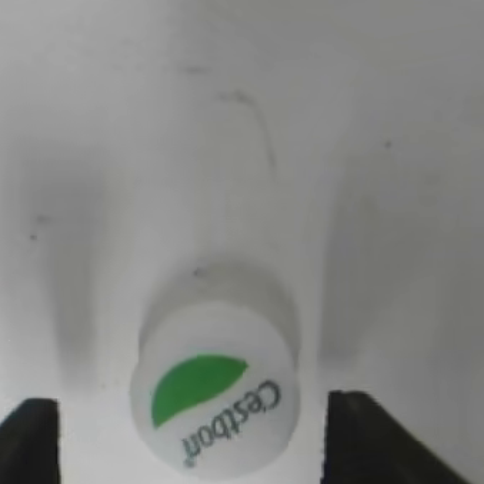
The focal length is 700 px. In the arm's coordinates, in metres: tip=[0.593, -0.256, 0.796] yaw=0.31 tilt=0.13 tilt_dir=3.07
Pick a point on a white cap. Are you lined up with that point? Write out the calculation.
White cap: pixel (214, 390)
Spot straight below the gripper: (194, 441)
Gap right in the image ~ 0.003 m
Gap up in the image ~ 0.010 m
Image right, in the arm's axes = (cos(yaw), sin(yaw)) = (cos(0.31), sin(0.31)) = (0.952, 0.305)
Image up, in the arm's axes = (-sin(yaw), cos(yaw)) = (-0.305, 0.952)
Move = gap right * image right + gap up * image up = 0.003 * (0.952, 0.305) + 0.010 * (-0.305, 0.952) = (0.000, 0.010) m
Goal = tip + move = (0.593, -0.256) + (0.000, 0.010) = (0.593, -0.246) m
Distance to move = sqrt(0.000**2 + 0.010**2) = 0.010 m
Lined up (within 0.02 m)? 0.010 < 0.02, so yes
